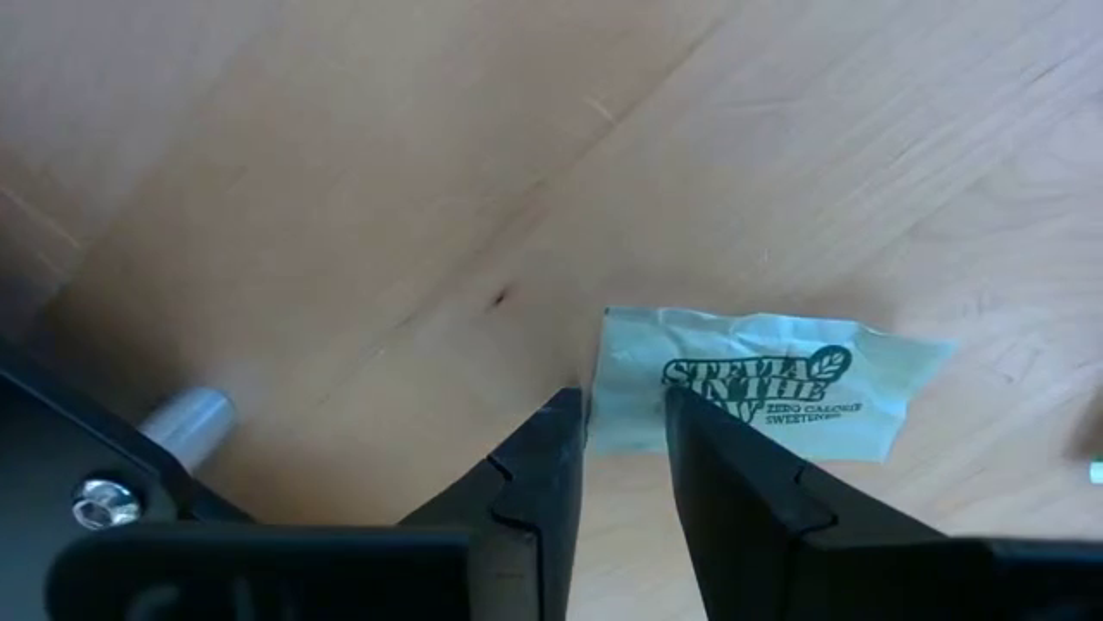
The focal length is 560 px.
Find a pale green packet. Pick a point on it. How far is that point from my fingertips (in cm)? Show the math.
Where the fingertips would meet: at (608, 413), depth ~ 11.0 cm
Pale green packet: at (817, 378), depth ~ 10.9 cm
Ahead = object depth - fingertip depth = 10.9 - 11.0 = -0.1 cm
Right of the fingertips ~ 4.1 cm
Down from the fingertips ~ -0.7 cm
Distance = sqrt(ahead**2 + right**2 + down**2) = sqrt((-0.1)**2 + 4.1**2 + (-0.7)**2) = 4.2 cm
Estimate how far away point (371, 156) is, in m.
0.09
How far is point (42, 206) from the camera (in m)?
0.09
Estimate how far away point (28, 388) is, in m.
0.08
